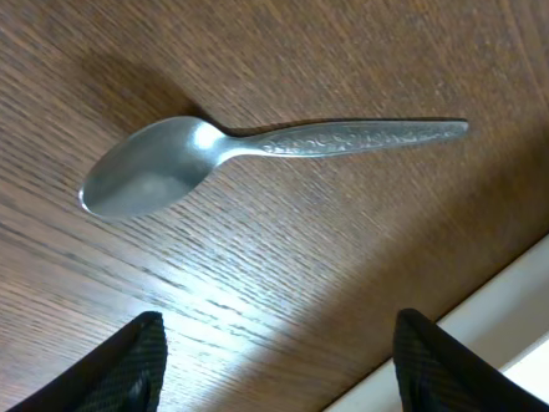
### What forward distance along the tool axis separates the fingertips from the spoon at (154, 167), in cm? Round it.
approx. 3 cm

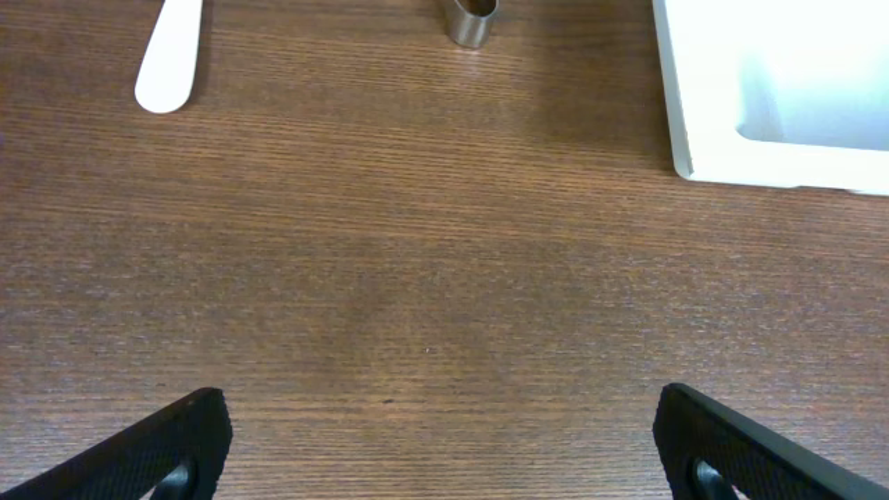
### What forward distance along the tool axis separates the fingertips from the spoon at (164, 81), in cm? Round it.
approx. 13 cm

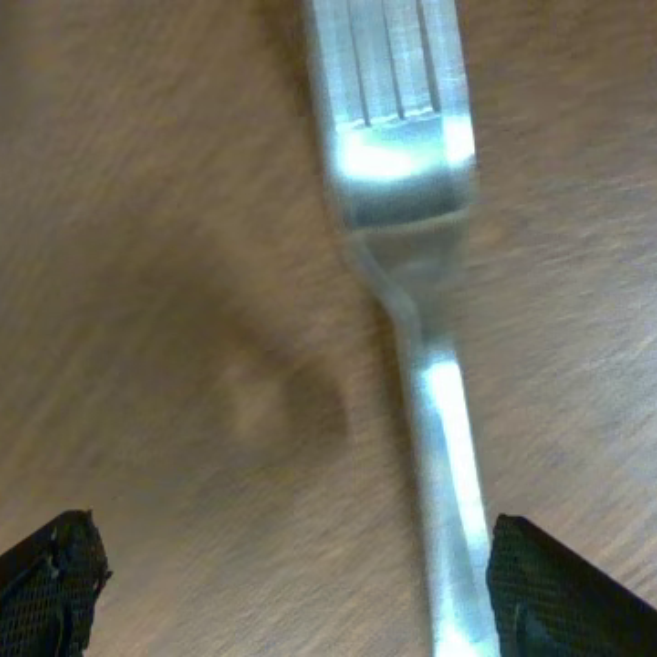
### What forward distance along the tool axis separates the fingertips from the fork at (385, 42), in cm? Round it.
approx. 6 cm

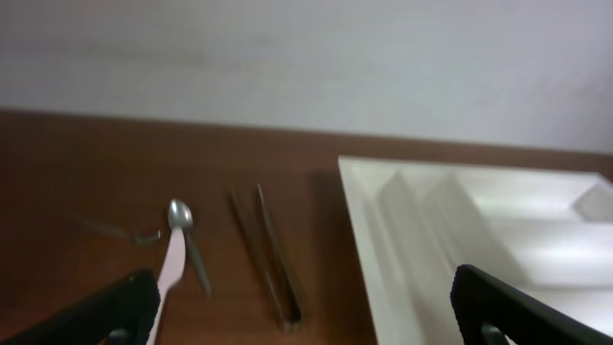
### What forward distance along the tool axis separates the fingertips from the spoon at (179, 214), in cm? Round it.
approx. 25 cm

